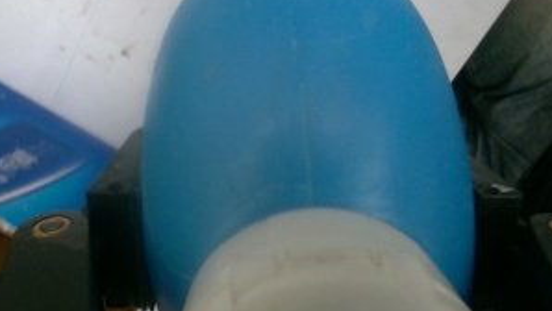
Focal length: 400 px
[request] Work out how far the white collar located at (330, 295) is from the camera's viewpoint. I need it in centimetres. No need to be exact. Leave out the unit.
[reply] 5
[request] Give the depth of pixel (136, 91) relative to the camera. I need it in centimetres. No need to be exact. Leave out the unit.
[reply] 35
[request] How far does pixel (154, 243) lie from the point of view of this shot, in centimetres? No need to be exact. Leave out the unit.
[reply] 8
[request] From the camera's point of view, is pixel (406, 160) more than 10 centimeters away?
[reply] No.
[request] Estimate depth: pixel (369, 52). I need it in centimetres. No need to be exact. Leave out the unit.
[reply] 8
